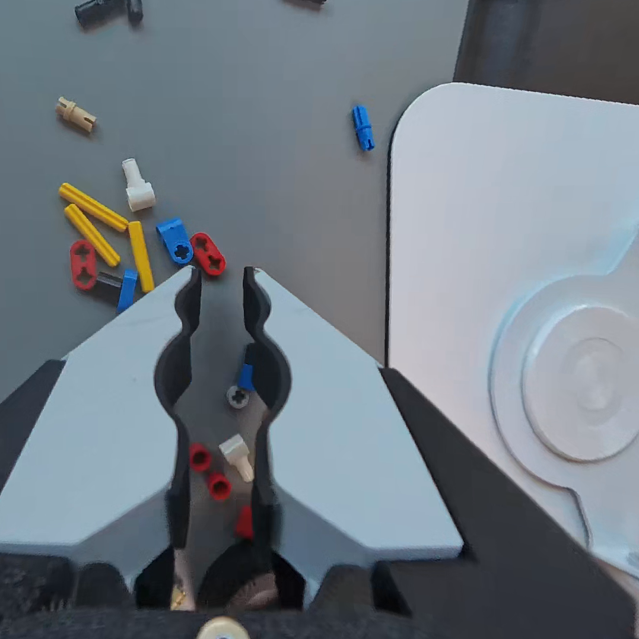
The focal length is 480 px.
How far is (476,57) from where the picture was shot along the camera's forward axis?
0.20 m

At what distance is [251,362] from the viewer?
162 millimetres

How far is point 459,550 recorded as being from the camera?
0.225 feet

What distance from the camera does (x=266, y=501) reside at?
0.08 m

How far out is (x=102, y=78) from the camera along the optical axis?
14.2cm

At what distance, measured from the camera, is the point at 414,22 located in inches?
7.44

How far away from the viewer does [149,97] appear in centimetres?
14.9

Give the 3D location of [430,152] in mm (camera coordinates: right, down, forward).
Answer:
(38, -63, 190)

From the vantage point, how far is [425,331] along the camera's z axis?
0.627 feet

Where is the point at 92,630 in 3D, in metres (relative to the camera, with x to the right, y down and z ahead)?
(-0.024, 0.033, 0.047)

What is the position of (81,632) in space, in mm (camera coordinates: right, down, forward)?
(-26, 33, 47)

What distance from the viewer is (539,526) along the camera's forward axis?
0.241 feet
